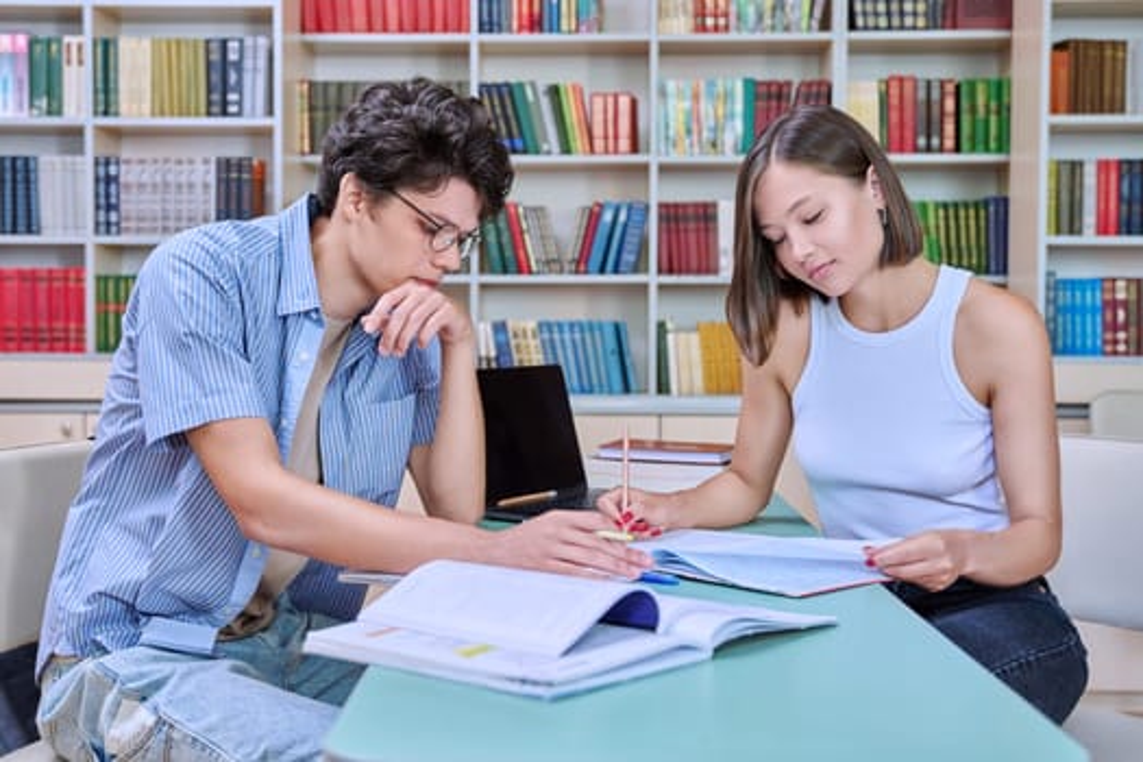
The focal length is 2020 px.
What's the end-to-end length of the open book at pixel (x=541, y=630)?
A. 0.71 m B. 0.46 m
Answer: B
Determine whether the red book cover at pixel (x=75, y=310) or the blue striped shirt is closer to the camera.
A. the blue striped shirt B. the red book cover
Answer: A
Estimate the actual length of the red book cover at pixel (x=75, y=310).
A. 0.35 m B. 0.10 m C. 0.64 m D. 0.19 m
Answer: D
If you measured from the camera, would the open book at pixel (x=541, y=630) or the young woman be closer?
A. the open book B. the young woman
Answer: A
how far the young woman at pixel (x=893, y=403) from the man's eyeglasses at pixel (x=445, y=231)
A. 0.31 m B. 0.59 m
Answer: B
